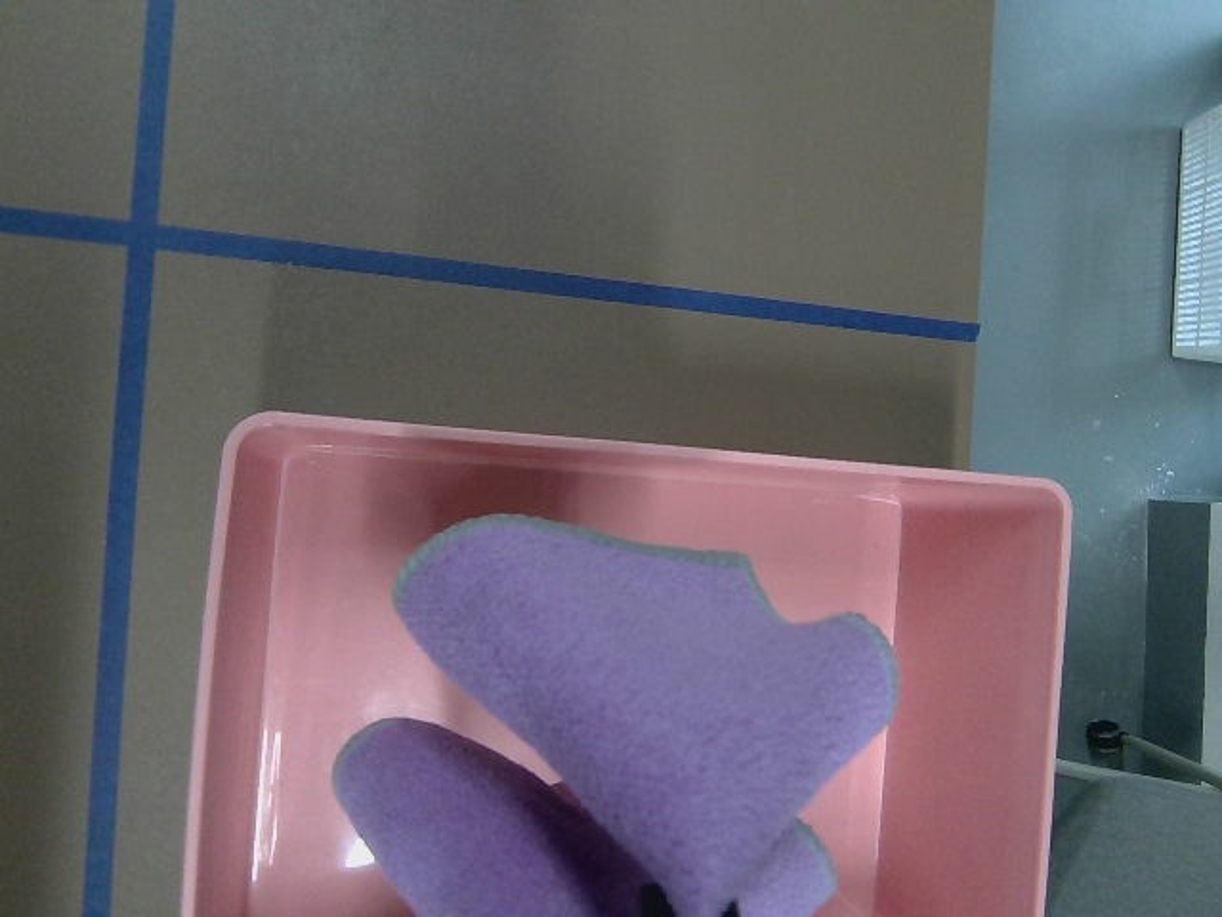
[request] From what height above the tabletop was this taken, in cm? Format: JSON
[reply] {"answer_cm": 39.9}
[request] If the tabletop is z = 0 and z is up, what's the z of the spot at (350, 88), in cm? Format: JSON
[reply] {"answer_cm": 0.0}
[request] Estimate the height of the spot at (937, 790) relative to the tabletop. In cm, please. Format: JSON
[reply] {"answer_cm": 4.5}
